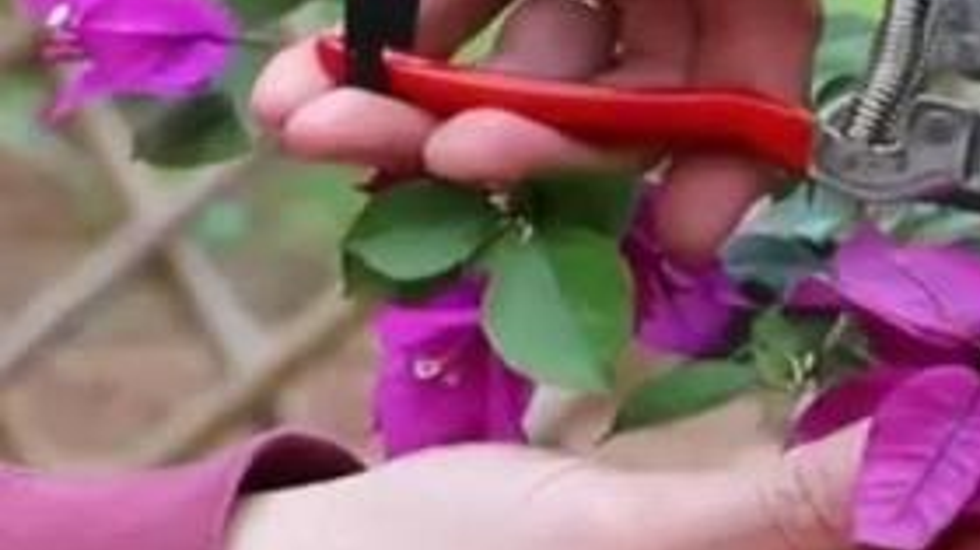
viewer distance to the red shear handle at (603, 110) = 96.9 cm
nearer the camera, the spot at (229, 106) or the shear spring = the shear spring
the spot at (467, 404) z distance from camera = 98.4 cm
sensor-to-spot at (764, 275) distance = 105.8 cm
line length the red shear handle at (603, 110) to the shear spring at (890, 71) = 5.0 cm
camera depth of the spot at (488, 110) = 95.5 cm
